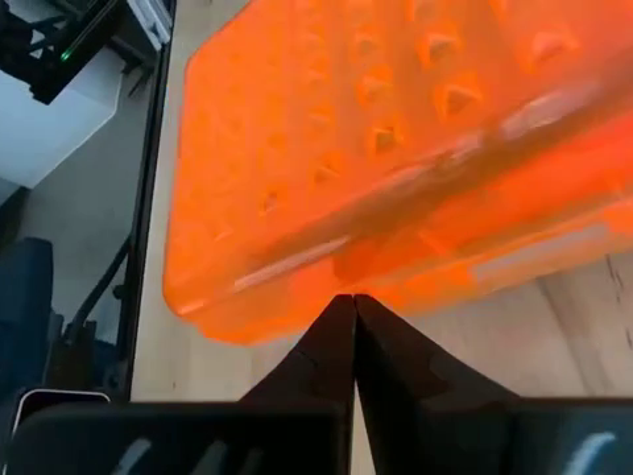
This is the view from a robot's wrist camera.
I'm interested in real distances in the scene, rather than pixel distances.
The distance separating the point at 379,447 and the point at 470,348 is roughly 6.5 cm.
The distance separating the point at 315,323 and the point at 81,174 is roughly 294.0 cm.
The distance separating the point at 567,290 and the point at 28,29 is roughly 61.9 cm.
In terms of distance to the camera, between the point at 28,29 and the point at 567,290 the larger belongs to the point at 28,29.
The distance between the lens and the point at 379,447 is 7.9 cm.
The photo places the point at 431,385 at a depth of 6.2 cm.
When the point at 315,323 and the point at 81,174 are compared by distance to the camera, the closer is the point at 315,323.
